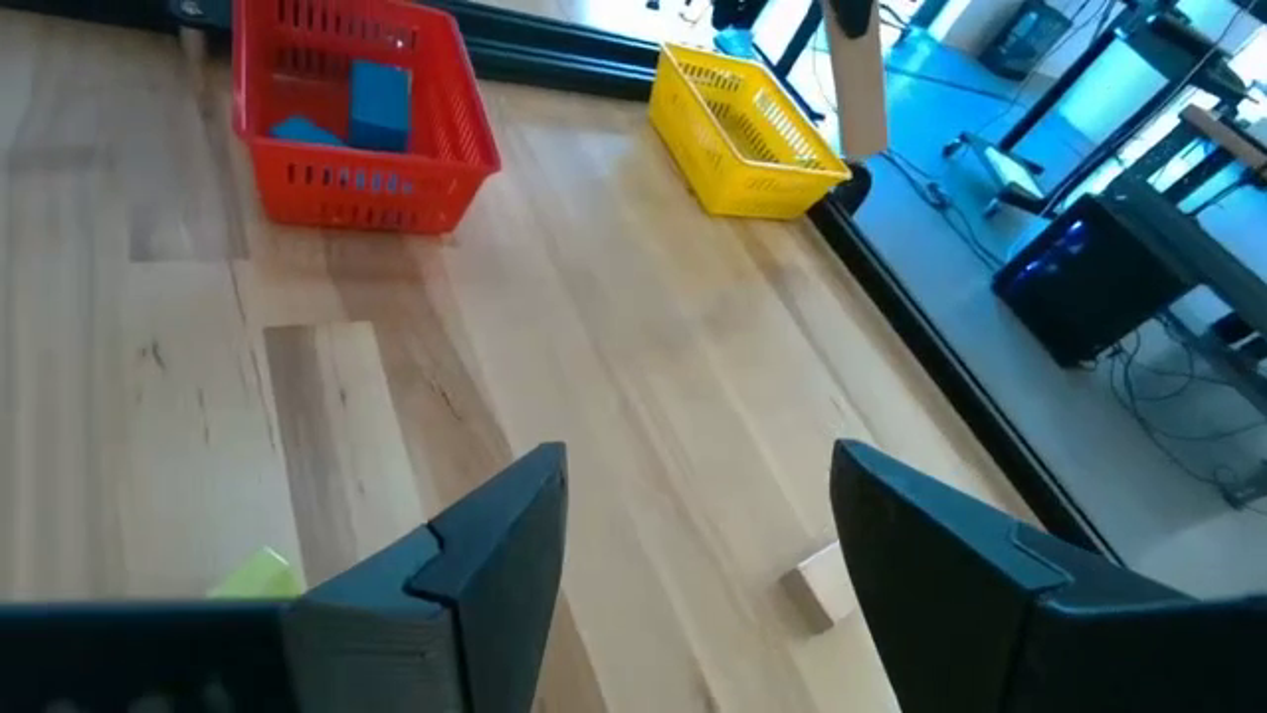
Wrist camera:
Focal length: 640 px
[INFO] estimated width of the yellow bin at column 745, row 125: 17 cm.
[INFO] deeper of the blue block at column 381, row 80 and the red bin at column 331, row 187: The blue block.
